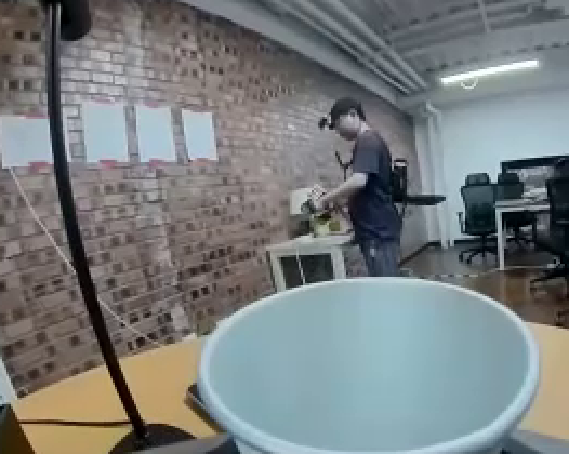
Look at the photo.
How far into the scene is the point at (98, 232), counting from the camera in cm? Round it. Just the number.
144
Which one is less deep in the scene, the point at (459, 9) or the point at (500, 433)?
point at (500, 433)
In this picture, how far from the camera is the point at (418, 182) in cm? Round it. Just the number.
472
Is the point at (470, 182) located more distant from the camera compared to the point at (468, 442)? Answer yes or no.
Yes.
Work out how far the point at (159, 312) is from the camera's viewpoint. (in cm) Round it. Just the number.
160
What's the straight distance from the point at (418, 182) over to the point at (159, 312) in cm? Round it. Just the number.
425
